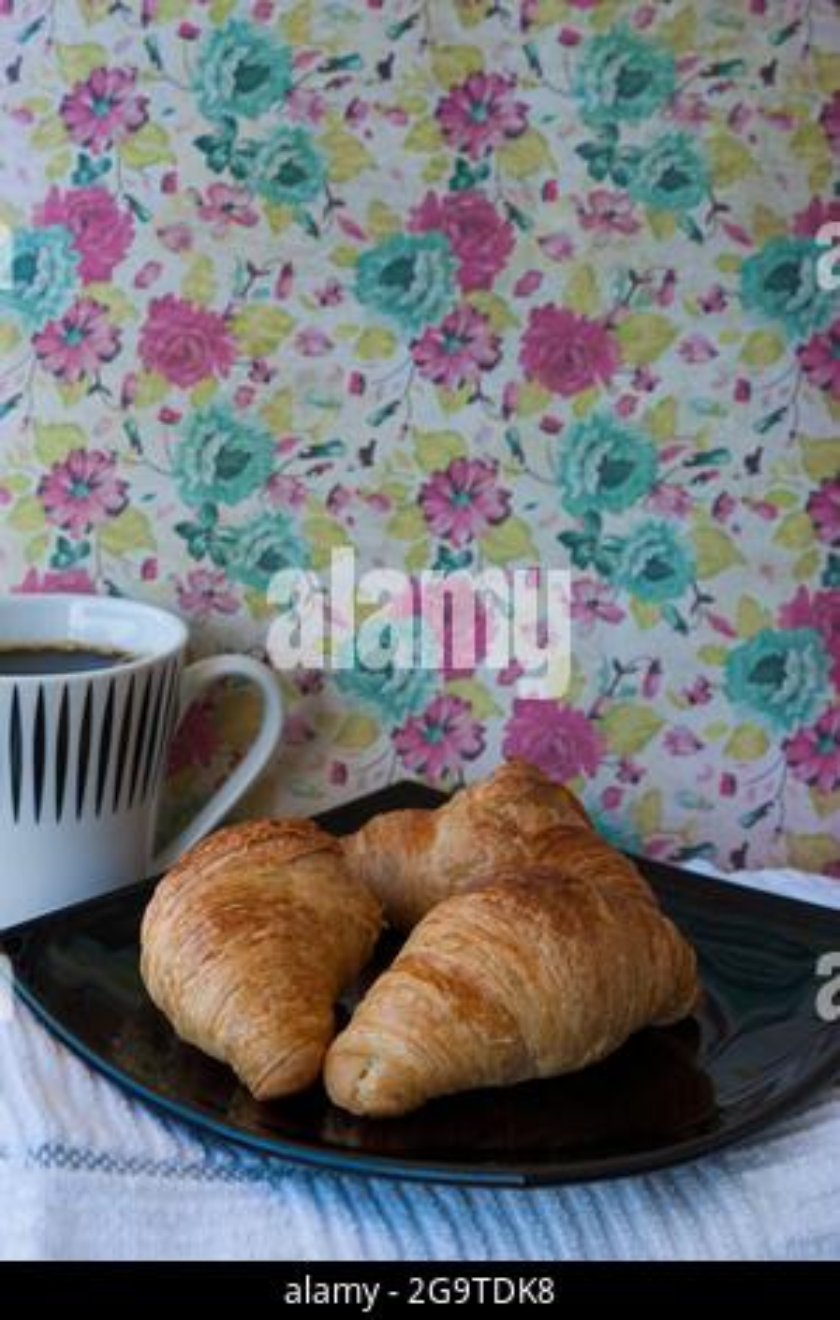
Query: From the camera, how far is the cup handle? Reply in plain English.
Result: Approximately 80.7 cm.
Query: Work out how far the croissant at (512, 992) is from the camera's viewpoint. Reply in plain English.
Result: 64.5 cm from the camera.
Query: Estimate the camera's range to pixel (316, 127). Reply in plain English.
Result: Pixel (316, 127) sits about 78.8 cm away.
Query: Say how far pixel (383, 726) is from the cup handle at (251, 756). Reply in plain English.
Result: About 5.1 cm.
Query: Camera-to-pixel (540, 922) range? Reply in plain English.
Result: Estimated at 65.3 cm.
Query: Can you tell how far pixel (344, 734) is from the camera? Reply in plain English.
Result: 83.6 cm or so.
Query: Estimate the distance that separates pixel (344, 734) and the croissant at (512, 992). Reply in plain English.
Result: approx 20.6 cm
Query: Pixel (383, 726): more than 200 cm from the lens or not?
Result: No
